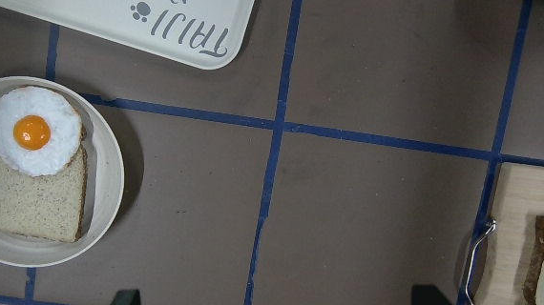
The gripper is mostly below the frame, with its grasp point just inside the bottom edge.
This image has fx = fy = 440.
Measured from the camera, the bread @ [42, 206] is 46.3 cm away.
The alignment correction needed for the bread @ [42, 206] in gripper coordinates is 22.0 cm left and 4.8 cm down.
